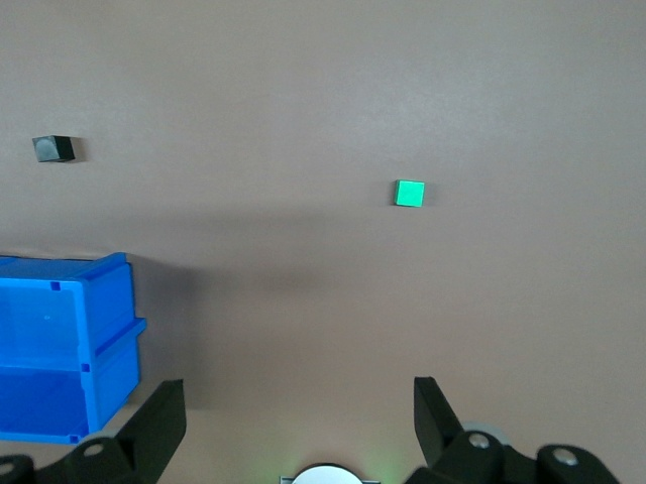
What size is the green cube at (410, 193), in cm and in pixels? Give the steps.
True size ≈ 3.9 cm
Opposite edges: (396, 192), (423, 194)
Apparent size = √((423 − 396)² + (194 − 192)²) = 27 px
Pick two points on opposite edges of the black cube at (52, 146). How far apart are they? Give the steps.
True size ≈ 3.7 cm
Opposite edges: (51, 135), (55, 161)
Apparent size = √((55 − 51)² + (161 − 135)²) = 26 px
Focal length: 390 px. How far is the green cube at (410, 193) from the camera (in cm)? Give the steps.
Depth = focal length × true size ÷ apparent size = 390 × 3.9 ÷ 27 = 56.3 cm
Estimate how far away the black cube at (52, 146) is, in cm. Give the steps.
Depth = focal length × true size ÷ apparent size = 390 × 3.7 ÷ 26 = 55.5 cm
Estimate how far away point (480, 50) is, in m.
0.538
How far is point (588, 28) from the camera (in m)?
0.522
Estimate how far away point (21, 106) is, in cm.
60.1
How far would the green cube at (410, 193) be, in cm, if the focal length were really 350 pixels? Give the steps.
Depth = focal length × true size ÷ apparent size = 350 × 3.9 ÷ 27 = 50.6 cm
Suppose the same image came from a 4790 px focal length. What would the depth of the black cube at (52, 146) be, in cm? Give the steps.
Depth = focal length × true size ÷ apparent size = 4790 × 3.7 ÷ 26 = 681.7 cm
